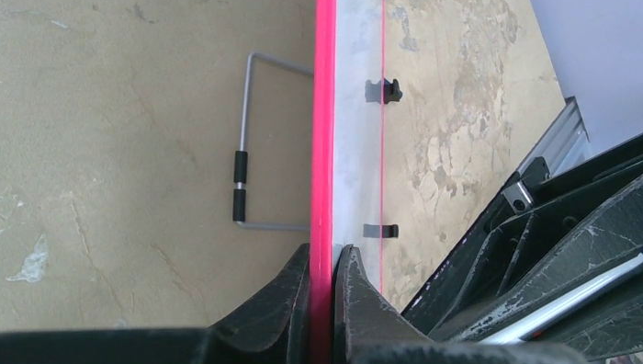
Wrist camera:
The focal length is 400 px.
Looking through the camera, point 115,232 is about 28.6 centimeters away.
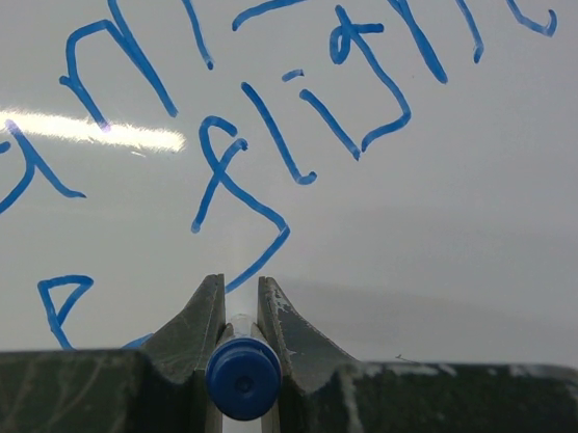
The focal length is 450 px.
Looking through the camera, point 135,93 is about 17.4 centimeters away.
